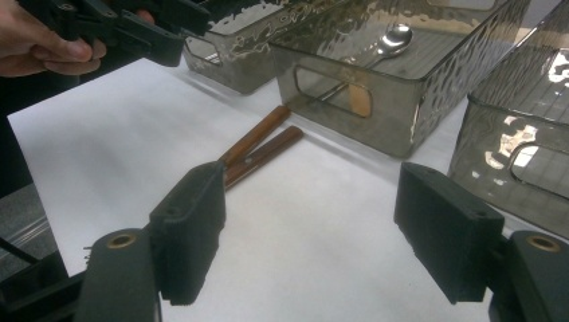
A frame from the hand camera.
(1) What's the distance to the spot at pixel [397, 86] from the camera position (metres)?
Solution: 0.202 metres
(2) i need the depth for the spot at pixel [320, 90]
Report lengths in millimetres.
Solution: 271 millimetres
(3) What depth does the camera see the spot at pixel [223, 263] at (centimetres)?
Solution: 20.5 centimetres
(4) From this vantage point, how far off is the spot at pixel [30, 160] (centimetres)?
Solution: 33.6 centimetres
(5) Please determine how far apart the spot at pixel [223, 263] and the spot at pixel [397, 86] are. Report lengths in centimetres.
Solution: 17.4 centimetres
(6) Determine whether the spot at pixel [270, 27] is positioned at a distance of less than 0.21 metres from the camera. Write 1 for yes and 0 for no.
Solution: 0
